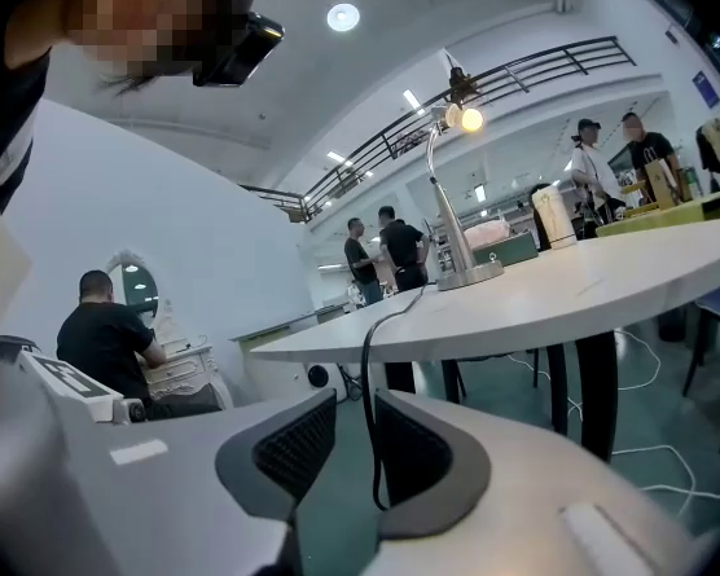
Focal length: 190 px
What is the Euclidean distance between pixel (402, 185) and pixel (474, 316)? Report lengths in m. I'd say 3.40 metres.
From where this photo was taken, how far away is pixel (413, 233)? Report lengths in m. I'd say 2.07 metres.
Given 2 metres, is pixel (402, 185) nearer the camera than that? no
Can you tell me which is farther away, pixel (205, 137) or pixel (214, 234)? Pixel (205, 137) sits farther back.
I want to know how far pixel (487, 141) is from the camera. Report lengths in m. 2.16 metres from the camera.
How far back from the lens is pixel (394, 136)? Report lengths in m. 3.11 metres from the camera.
